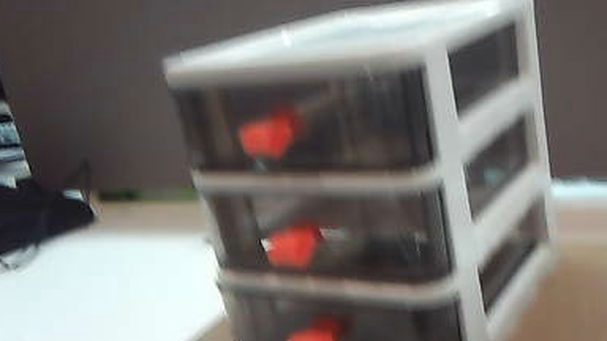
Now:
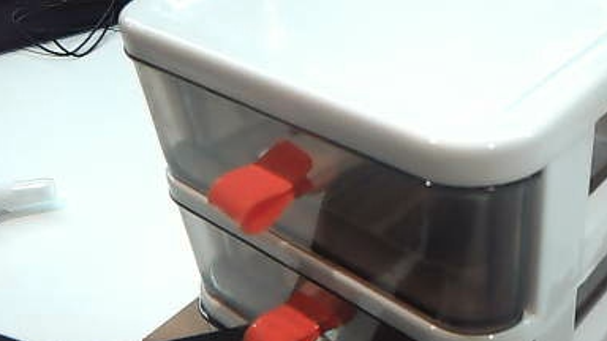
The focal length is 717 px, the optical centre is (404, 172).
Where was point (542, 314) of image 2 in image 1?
[443, 163]
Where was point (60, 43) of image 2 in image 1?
[0, 259]
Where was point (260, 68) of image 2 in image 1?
[264, 65]
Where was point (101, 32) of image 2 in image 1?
[35, 247]
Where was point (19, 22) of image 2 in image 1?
out of view
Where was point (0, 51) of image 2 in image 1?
out of view
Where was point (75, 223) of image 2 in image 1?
out of view
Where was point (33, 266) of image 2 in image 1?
out of view
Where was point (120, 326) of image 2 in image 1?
out of view
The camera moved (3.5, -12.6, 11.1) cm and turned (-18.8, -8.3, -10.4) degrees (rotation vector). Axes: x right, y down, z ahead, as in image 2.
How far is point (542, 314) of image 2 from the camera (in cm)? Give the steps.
In image 1: (443, 163)
Lens distortion: small
Without the rotation = (443, 163) rotated by (18.8, 8.3, 10.4) degrees = (578, -66)
Disparity in y = -66 - 314 = -380 px
Pixels from centre = -66 - 172 = -238 px
Depth = (focal length * move down - pixels from centre * move ahead) / disparity = (717 * (-12.6) - (-238) * 11.1) / (-380) = (-9034.2 - (-2641.8)) / (-380) = -6392.4 / (-380) = 16.8 cm
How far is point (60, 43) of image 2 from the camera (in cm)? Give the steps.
In image 1: (0, 259)
Lens distortion: small
Without the rotation = (0, 259) rotated by (18.8, 8.3, 10.4) degrees = (130, -39)
Disparity in y = -39 - 43 = -82 px
Pixels from centre = -39 - 172 = -211 px
Depth = (focal length * move down - pixels from centre * move ahead) / disparity = (717 * (-12.6) - (-211) * 11.1) / (-82) = (-9034.2 - (-2342.1)) / (-82) = -6692.1 / (-82) = 81.6 cm
